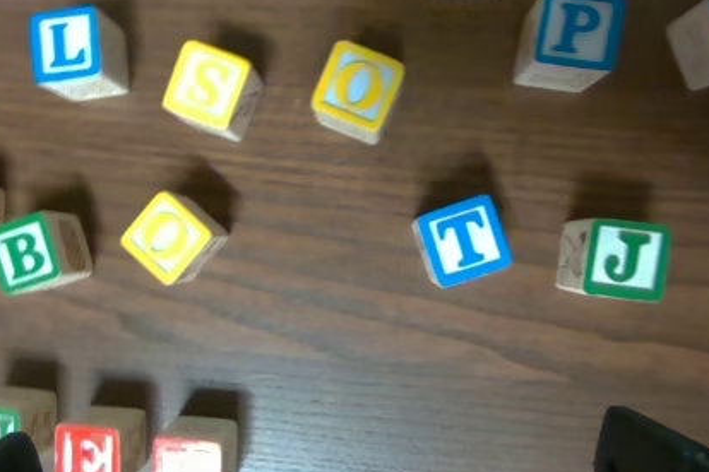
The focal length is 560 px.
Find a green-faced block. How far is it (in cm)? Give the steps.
Pixel: (612, 260)
Edges: (609, 296), (618, 221)
Span in the image = √((618 − 609)² + (296 − 221)²) = 76 px
Physical span ≈ 2.9 cm
Distance = focal length × physical span / span in the image = 560 × 2.9 / 76 = 21.4 cm
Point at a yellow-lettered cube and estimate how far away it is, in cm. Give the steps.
Pixel: (365, 74)
Edges: (320, 77), (392, 106)
Span in the image = √((392 − 320)² + (106 − 77)²) = 78 px
Physical span ≈ 3.1 cm
Distance = focal length × physical span / span in the image = 560 × 3.1 / 78 = 22.3 cm
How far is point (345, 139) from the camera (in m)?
0.253
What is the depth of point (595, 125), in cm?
24.0
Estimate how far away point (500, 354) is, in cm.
24.9
